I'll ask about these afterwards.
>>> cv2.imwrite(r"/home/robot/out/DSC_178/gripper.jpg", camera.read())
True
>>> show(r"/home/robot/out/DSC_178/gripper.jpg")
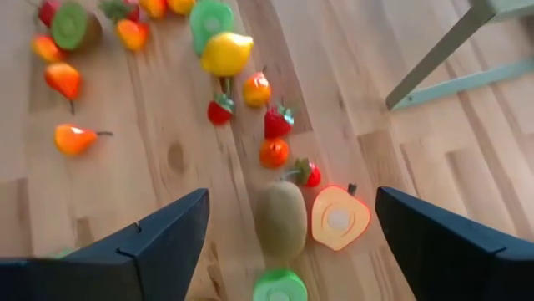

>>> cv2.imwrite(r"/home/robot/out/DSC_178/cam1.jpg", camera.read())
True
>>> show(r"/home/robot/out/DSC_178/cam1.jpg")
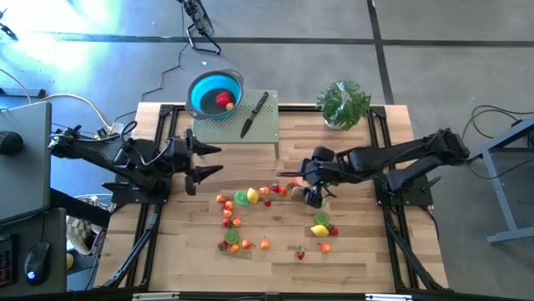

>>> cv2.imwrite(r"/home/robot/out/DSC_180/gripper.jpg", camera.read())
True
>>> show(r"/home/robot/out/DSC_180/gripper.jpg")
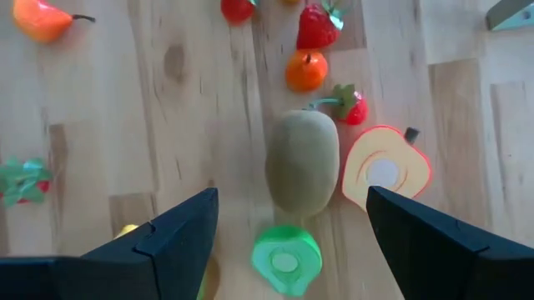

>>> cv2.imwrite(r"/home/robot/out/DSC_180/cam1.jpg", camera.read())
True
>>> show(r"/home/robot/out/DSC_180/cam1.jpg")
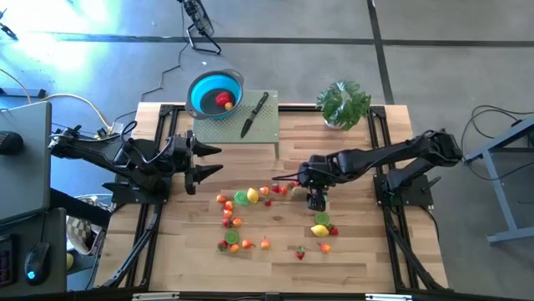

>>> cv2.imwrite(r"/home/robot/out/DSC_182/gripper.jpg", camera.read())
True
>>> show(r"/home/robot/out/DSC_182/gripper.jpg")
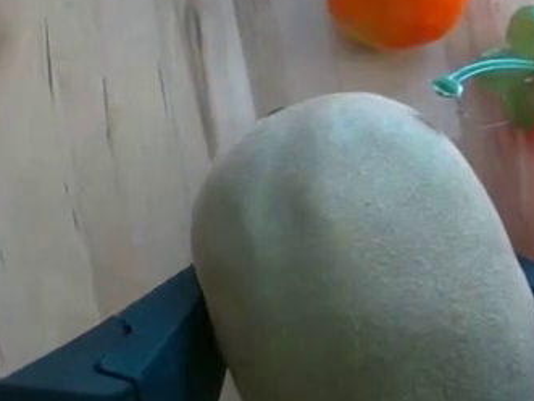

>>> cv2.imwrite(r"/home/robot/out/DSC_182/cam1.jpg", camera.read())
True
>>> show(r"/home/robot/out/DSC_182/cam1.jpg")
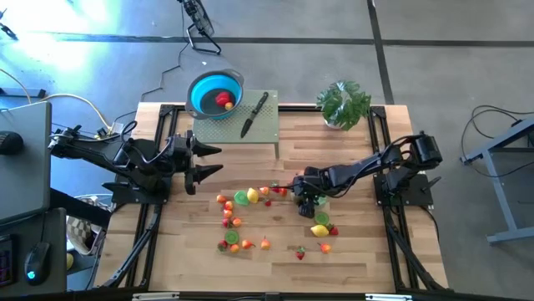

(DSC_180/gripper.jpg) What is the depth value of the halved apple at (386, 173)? roughly 17.8 cm
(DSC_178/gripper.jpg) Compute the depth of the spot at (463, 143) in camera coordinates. roughly 30.7 cm
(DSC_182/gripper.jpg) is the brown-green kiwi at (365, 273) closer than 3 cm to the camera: no
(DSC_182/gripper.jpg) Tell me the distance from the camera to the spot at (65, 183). roughly 12.4 cm
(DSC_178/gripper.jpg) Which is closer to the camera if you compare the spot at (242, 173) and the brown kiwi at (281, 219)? the brown kiwi at (281, 219)
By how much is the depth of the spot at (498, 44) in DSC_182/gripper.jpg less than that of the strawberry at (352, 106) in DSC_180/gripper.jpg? 7.9 cm
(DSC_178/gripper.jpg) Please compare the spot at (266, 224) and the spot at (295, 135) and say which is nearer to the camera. the spot at (266, 224)
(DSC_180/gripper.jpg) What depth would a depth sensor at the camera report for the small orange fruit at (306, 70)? roughly 18.2 cm
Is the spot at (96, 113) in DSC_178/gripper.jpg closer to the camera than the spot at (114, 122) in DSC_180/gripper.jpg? no
